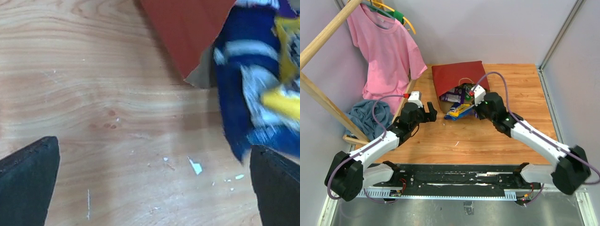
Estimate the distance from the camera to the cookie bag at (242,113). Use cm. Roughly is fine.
24

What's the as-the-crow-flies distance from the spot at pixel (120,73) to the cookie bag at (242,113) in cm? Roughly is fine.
11

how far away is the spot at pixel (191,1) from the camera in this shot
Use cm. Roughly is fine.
20

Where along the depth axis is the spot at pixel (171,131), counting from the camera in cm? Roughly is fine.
28

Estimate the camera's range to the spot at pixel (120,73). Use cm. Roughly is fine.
28

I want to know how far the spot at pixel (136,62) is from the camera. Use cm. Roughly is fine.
29

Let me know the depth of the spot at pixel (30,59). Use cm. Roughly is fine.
26

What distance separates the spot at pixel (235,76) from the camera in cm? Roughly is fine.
25

